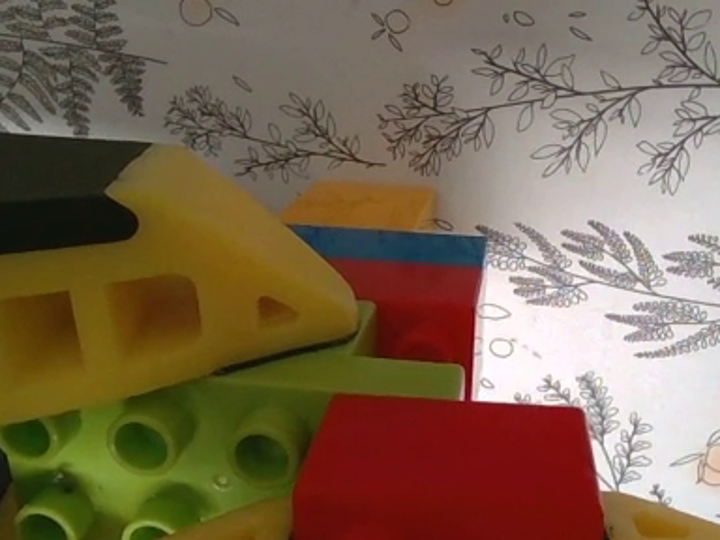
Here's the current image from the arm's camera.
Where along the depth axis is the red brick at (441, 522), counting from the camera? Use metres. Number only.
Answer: 0.08
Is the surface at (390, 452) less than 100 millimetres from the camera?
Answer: Yes.
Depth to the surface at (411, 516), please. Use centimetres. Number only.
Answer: 8
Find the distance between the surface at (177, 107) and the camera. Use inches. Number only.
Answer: 8
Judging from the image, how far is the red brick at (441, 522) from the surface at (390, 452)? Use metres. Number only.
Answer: 0.01
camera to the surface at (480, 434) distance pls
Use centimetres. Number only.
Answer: 8
